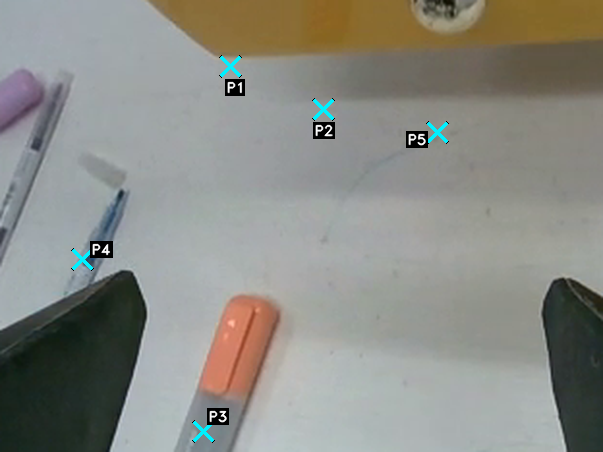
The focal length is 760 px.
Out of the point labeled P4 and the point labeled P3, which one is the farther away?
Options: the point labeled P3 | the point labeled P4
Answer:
the point labeled P4
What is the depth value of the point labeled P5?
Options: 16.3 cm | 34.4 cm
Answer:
34.4 cm
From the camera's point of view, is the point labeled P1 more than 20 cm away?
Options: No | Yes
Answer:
Yes
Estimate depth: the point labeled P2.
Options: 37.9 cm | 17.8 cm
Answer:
37.9 cm
